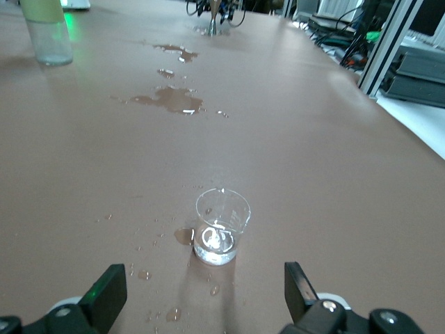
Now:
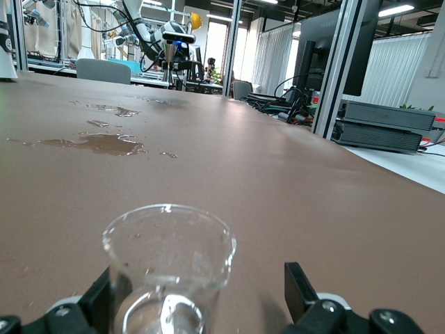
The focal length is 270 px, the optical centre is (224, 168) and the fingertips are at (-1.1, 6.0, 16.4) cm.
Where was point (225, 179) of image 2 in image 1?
[265, 142]
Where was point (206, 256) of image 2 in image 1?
[238, 213]
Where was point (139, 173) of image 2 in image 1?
[201, 134]
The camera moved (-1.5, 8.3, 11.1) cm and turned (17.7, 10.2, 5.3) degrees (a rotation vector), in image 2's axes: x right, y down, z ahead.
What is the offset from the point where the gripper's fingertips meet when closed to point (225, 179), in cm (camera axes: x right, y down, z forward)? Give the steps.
Same point in image 1: (265, 142)
Lens distortion: small
With the camera's turn undone = (265, 142) rotated by (-17.7, -10.2, -5.3) degrees = (218, 225)
Disparity in y = 225 - 179 = 46 px
Pixels from centre = 225 - 168 = 57 px
Depth = (focal length · move down - pixels from centre · move ahead) / disparity = (270 · 8.3 - 57 · 11.1) / 46 = (2241 - 632.7) / 46 = 1608.3 / 46 = 35.0 cm
Right of the camera = (x - centre x) · depth / focal length = (225 - 224) · 35.0 / 270 = 0.1 cm
Down from the camera = (y - centre y) · depth / focal length = (179 - 168) · 35.0 / 270 = 1.4 cm
From the fingertips = (right, down, depth) - fingertips = (0.1, 1.4, 35.0) - (-1.1, 6.0, 16.4) = (1.2, -4.6, 18.6) cm
If I closed now, would that point be between the fingertips? no
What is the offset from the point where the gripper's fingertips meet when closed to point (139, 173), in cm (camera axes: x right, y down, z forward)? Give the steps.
Same point in image 1: (201, 134)
Lens distortion: small
With the camera's turn undone = (201, 134) rotated by (-17.7, -10.2, -5.3) degrees = (151, 223)
Disparity in y = 223 - 173 = 50 px
Pixels from centre = 223 - 168 = 55 px
Depth = (focal length · move down - pixels from centre · move ahead) / disparity = (270 · 8.3 - 55 · 11.1) / 50 = (2241 - 610.5) / 50 = 1630.5 / 50 = 32.6 cm
Right of the camera = (x - centre x) · depth / focal length = (139 - 224) · 32.6 / 270 = -10.3 cm
Down from the camera = (y - centre y) · depth / focal length = (173 - 168) · 32.6 / 270 = 0.6 cm
From the fingertips = (right, down, depth) - fingertips = (-10.3, 0.6, 32.6) - (-1.1, 6.0, 16.4) = (-9.2, -5.4, 16.2) cm
If I closed now, would that point be between the fingertips? no
